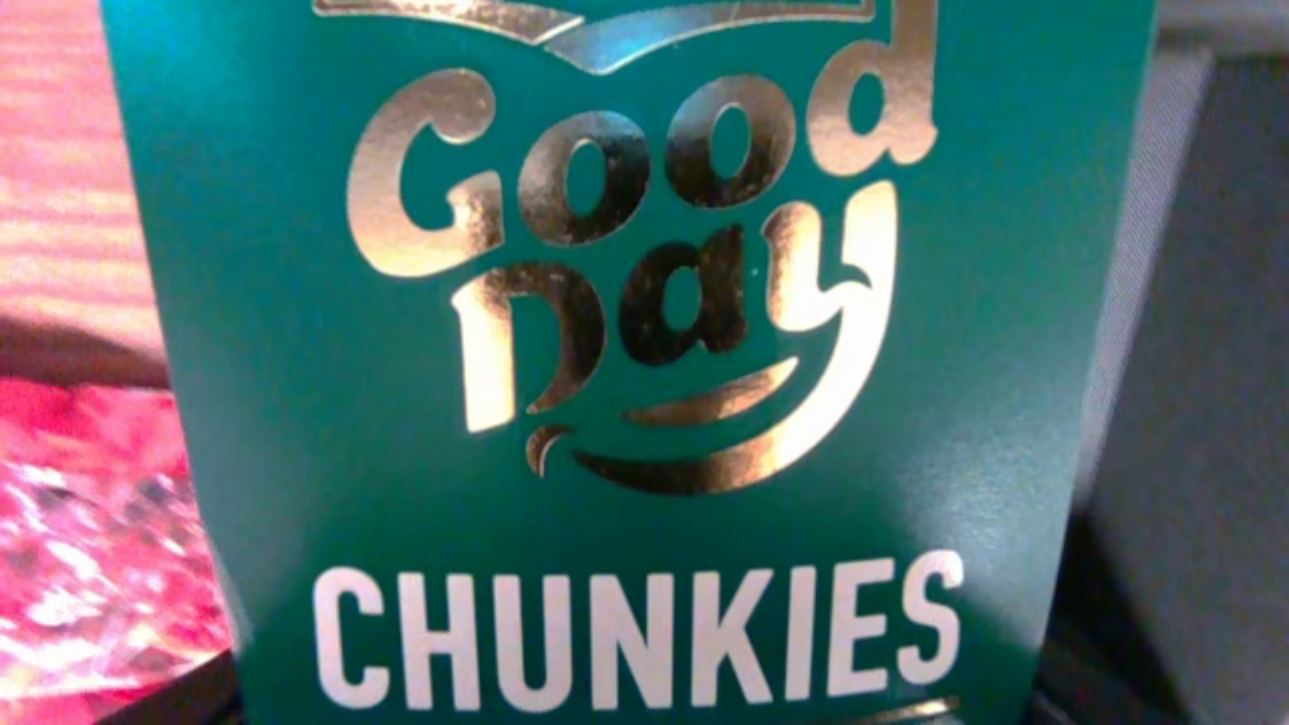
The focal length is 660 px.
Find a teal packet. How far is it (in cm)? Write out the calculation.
Position in the image: (629, 270)
Opposite edges: (172, 361), (1088, 361)
Span in the image = 1088 − 172 = 916 px
Physical span ≈ 7.6 cm
Depth = focal length × physical span ÷ span in the image = 660 × 7.6 ÷ 916 = 5.5 cm
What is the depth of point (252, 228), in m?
0.05
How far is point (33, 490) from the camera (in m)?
0.17
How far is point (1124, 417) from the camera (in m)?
0.19
